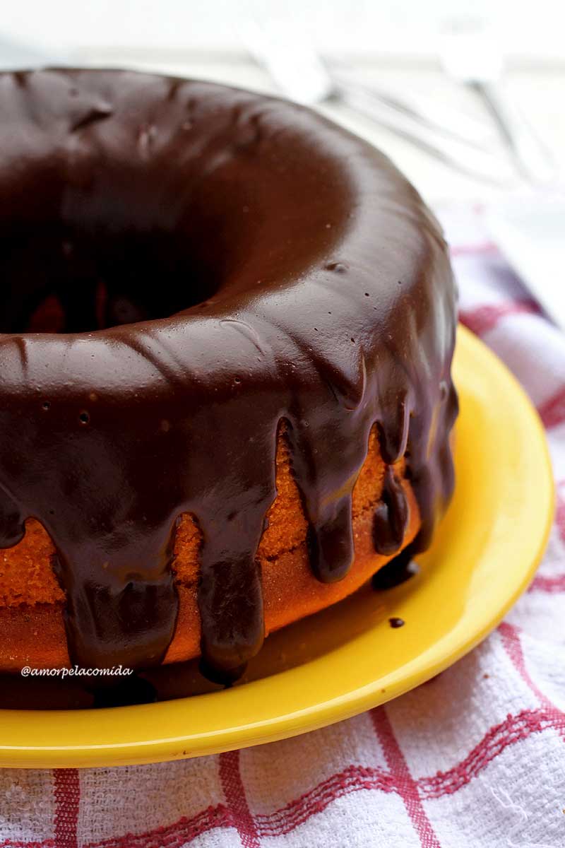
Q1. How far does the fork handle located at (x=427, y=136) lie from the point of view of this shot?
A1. 821 millimetres

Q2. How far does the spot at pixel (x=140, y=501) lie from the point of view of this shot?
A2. 483 millimetres

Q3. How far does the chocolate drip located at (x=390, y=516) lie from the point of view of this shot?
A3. 537 millimetres

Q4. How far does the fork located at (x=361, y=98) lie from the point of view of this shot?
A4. 881 millimetres

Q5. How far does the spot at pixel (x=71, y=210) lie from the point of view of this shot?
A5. 608 millimetres

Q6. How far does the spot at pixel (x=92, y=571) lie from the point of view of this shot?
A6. 489 millimetres

